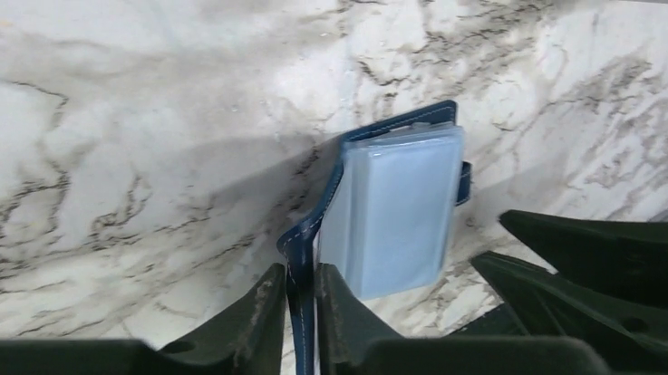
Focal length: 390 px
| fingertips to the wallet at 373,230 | 6.7 cm |
